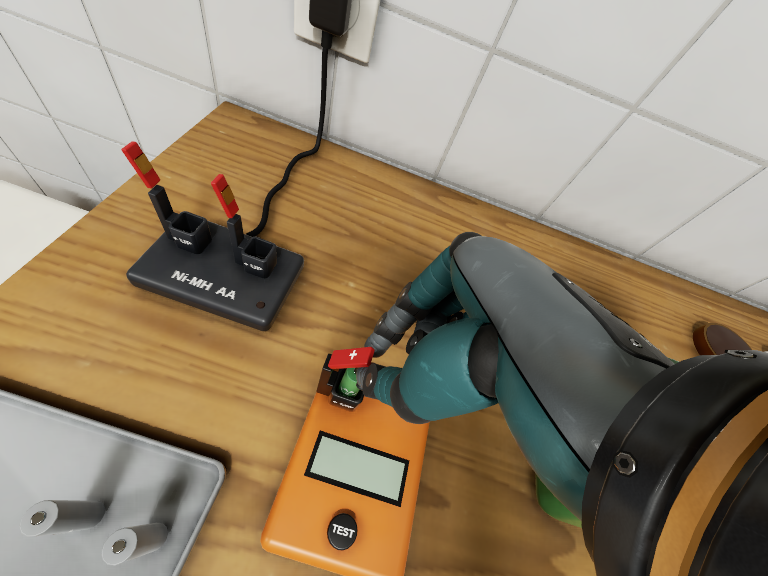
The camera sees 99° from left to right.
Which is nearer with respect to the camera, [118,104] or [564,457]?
[564,457]

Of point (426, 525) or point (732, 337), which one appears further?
point (732, 337)

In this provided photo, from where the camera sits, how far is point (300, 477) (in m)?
0.207

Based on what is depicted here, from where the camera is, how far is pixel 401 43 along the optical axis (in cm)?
33.6

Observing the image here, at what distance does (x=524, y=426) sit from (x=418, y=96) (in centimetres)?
38.7

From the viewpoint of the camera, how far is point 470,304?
0.363 feet

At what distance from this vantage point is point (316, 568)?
20.4cm

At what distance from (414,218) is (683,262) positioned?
385 mm

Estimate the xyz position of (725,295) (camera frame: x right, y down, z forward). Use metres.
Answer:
(0.496, 0.011, 0.474)

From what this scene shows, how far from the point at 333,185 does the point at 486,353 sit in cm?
34.7

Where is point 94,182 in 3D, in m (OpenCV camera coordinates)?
(-0.573, -0.209, 0.646)

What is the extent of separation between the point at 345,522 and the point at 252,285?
0.609 ft

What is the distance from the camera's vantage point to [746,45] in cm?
27.5

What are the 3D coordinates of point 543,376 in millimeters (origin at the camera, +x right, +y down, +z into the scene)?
(37, 20, 75)

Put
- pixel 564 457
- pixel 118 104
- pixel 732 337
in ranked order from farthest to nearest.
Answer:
pixel 118 104, pixel 732 337, pixel 564 457

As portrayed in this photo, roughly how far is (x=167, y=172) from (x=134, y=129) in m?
0.273

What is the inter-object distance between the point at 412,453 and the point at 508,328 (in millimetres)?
177

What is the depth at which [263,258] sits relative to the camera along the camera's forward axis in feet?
0.948

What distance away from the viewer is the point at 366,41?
1.098 ft

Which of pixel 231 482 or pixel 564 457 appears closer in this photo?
pixel 564 457

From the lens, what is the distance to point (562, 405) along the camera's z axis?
7.0 centimetres

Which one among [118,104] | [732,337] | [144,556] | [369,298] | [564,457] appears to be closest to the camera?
[564,457]

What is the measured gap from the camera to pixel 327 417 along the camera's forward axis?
0.230 m
